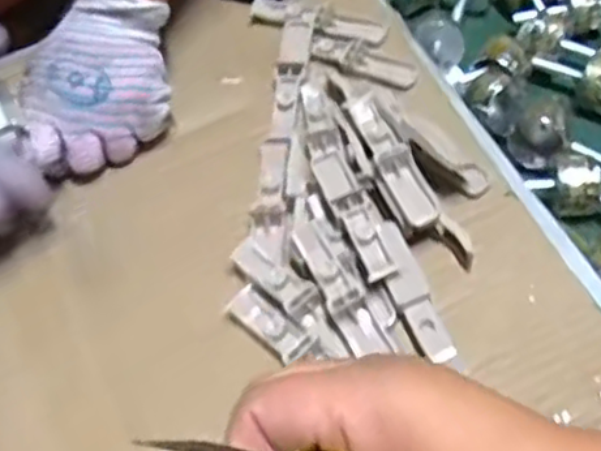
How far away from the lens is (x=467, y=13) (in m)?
1.01

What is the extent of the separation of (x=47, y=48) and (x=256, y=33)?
14.9 centimetres

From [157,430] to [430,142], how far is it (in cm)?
22.8

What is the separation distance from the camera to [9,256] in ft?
1.78

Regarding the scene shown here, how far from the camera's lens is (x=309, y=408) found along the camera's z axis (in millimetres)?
240

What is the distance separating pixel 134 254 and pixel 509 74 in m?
0.51

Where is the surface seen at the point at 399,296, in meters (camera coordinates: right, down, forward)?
(0.056, 0.039, 0.467)

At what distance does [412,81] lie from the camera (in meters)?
0.57

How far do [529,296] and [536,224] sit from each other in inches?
2.11

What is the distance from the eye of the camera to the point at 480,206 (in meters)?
0.51

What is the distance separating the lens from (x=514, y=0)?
990mm

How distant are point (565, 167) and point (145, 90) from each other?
0.44m

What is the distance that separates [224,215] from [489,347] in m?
0.19

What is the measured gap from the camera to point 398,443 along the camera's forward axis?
230mm

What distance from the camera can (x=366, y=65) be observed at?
0.57 m

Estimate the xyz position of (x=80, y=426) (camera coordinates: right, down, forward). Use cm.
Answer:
(-11.5, 10.6, 47.0)

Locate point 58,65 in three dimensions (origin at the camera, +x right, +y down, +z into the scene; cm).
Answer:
(-14.7, -9.9, 52.8)

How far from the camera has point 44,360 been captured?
49.8 cm
